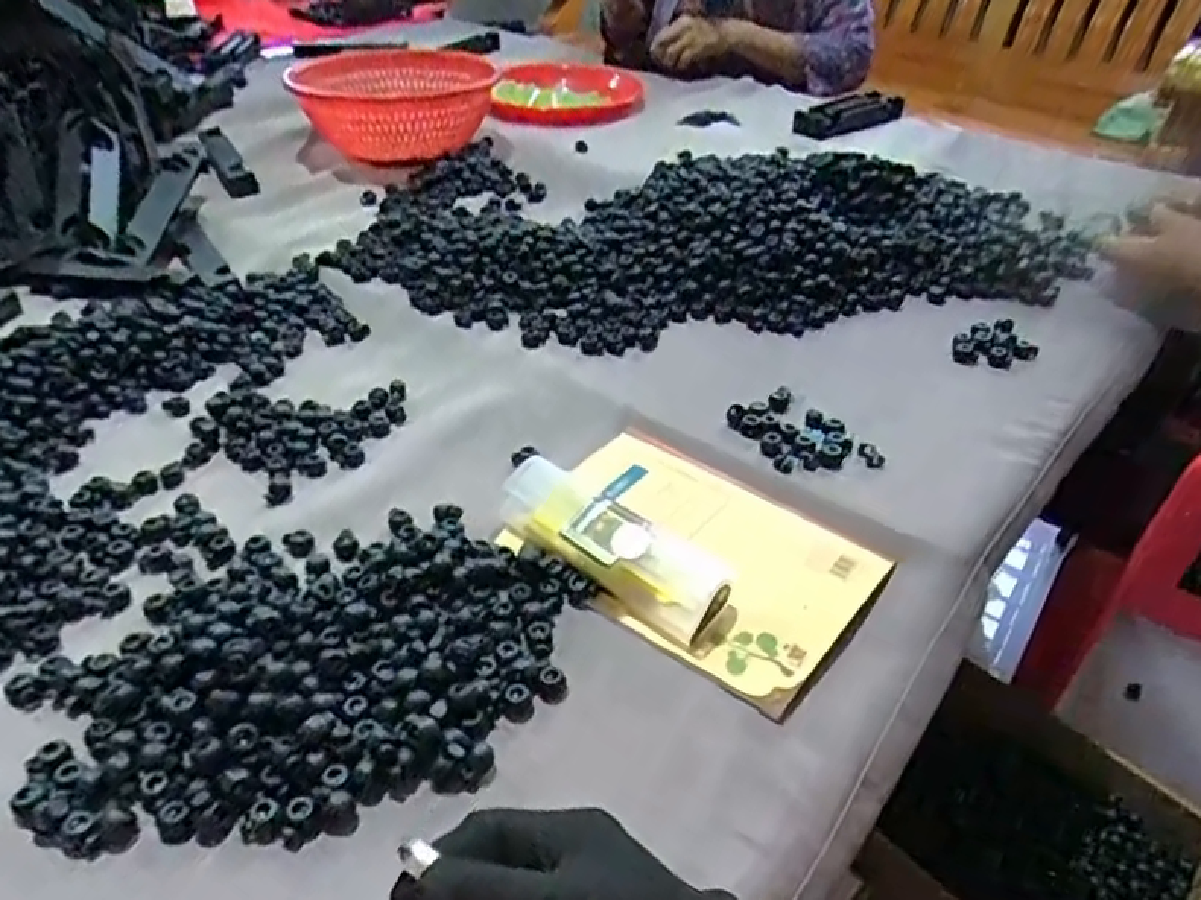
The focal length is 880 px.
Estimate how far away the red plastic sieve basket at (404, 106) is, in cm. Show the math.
Edges: (282, 76), (498, 76)
Real size ≈ 27.6 cm
Size in the image = 498 − 282 = 216 px
Distance from the camera = focal length × real size / size in the image = 880 × 27.6 / 216 = 112.4 cm
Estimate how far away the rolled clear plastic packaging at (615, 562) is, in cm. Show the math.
Edges: (520, 462), (726, 605)
Real size ≈ 15.0 cm
Size in the image = √((726 − 520)² + (605 − 462)²) = 251 px
Distance from the camera = focal length × real size / size in the image = 880 × 15.0 / 251 = 52.6 cm
